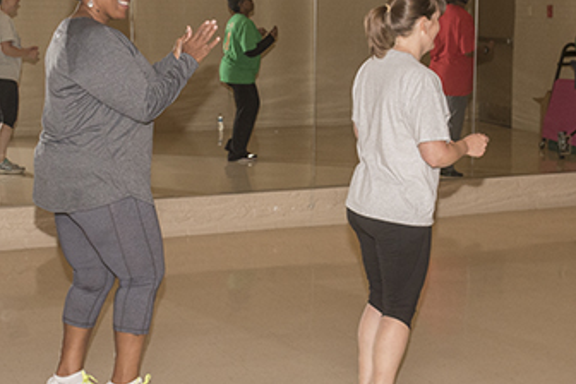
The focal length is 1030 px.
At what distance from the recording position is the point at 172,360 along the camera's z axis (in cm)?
454

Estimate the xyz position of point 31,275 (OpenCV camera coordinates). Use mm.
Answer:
(-1478, 478, 5992)

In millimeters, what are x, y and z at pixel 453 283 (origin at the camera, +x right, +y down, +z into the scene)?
(937, 519, 5816)

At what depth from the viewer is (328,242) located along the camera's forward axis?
683 centimetres

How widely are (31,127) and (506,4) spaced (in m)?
3.80

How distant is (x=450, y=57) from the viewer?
7980 mm

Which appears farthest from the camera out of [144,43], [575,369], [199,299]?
[144,43]

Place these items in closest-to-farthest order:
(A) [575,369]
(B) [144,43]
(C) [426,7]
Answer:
(C) [426,7] → (A) [575,369] → (B) [144,43]

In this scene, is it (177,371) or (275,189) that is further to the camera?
(275,189)

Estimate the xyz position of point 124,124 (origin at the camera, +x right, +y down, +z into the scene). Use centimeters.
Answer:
(-56, -23, 353)

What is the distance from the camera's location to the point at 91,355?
458 centimetres

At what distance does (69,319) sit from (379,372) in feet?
3.83

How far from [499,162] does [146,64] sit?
4.97 metres

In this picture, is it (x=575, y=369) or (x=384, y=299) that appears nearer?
(x=384, y=299)

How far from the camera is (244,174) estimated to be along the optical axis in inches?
289

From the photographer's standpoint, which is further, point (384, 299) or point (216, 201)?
point (216, 201)

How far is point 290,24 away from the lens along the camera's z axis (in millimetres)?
7551

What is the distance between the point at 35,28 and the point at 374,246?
3.87m

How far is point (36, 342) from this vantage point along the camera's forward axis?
480 cm

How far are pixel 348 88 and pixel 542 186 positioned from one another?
171cm

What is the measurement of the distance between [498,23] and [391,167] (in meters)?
4.91

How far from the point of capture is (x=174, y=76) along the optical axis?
3509mm

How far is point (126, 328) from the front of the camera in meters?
3.68
